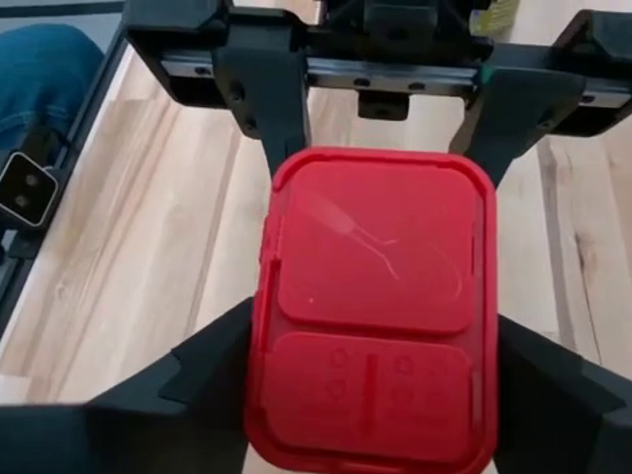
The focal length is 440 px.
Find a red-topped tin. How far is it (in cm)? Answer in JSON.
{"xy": [372, 388], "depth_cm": 8.0}
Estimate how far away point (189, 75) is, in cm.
16.6
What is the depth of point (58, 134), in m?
0.363
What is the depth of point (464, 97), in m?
0.159
